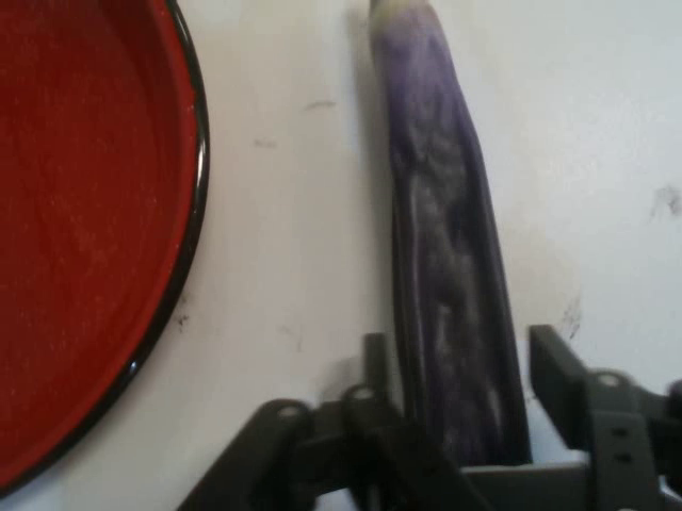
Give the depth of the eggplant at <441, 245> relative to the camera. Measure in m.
approx. 0.192 metres
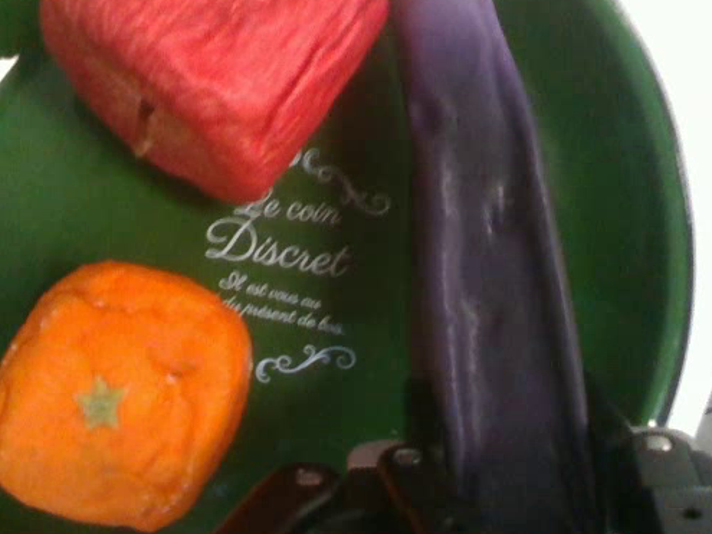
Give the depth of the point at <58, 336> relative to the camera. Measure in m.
approx. 0.182 metres
